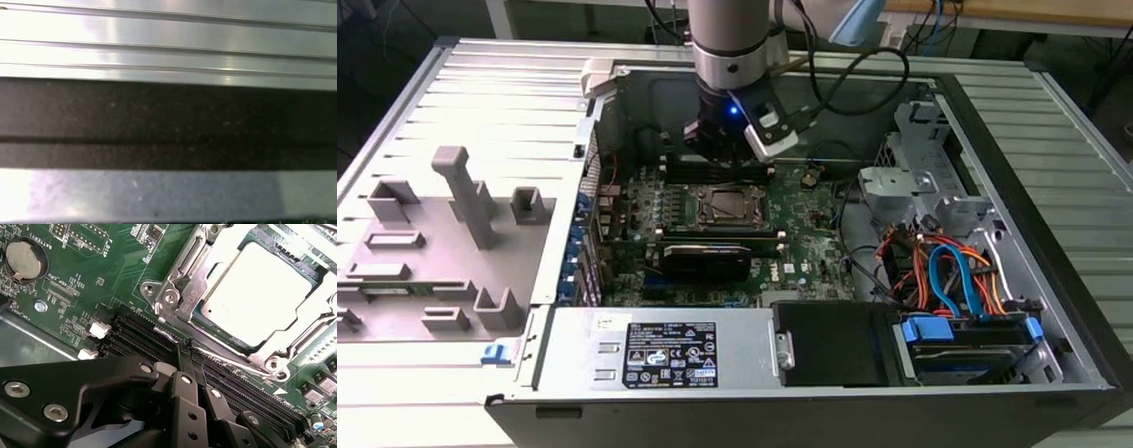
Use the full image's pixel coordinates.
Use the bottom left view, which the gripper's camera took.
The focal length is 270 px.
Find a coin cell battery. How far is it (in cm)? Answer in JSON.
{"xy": [24, 256], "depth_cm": 14.3}
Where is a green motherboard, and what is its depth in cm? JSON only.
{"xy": [91, 255], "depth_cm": 14.3}
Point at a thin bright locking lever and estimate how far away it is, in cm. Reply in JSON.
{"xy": [162, 331], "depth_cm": 15.9}
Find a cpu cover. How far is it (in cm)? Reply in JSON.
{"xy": [187, 269], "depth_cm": 13.2}
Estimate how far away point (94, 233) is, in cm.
13.6
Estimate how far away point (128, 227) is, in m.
0.132
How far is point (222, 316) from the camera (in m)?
0.141
